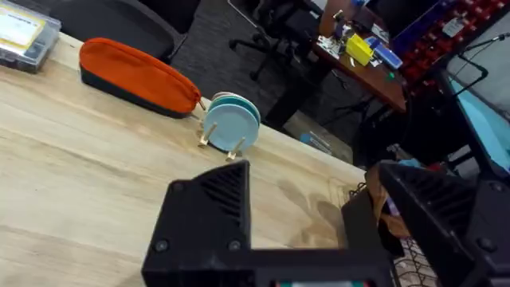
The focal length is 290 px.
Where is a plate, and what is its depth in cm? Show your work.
Pixel: (234, 119)
Edge pixels: (204, 127), (258, 127)
Size in pixels = 258 − 204 = 54 px
True size ≈ 11.4 cm
Depth = focal length × true size / size in pixels = 290 × 11.4 / 54 = 61.2 cm
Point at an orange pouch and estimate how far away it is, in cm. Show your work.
Pixel: (121, 71)
Edge pixels: (129, 101), (148, 55)
Size in pixels = √((148 − 129)² + (101 − 55)²) = 50 px
True size ≈ 10.4 cm
Depth = focal length × true size / size in pixels = 290 × 10.4 / 50 = 60.3 cm
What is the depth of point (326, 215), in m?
0.695
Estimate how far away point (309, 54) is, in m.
3.160
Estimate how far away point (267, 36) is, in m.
2.926
